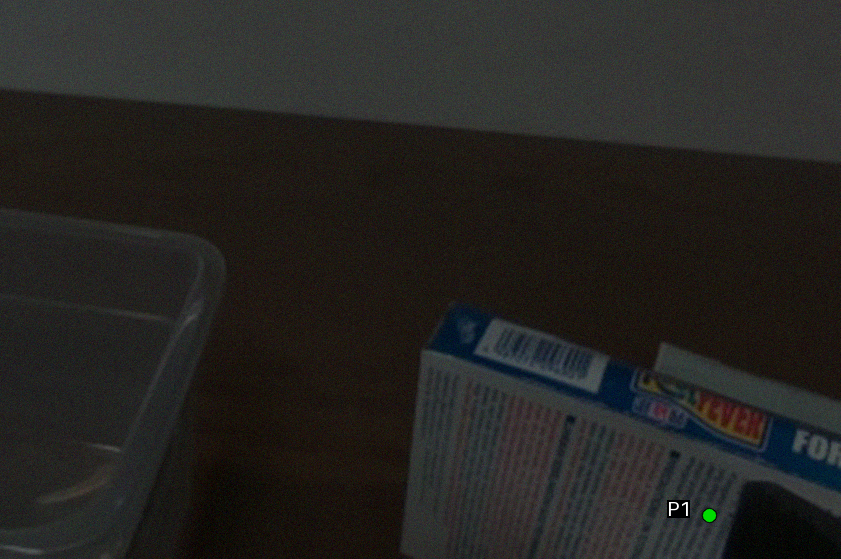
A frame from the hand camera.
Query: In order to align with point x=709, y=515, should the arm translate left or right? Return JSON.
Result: {"estimate": "right"}
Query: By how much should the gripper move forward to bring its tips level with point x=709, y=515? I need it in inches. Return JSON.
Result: {"estimate_in": 3.8}
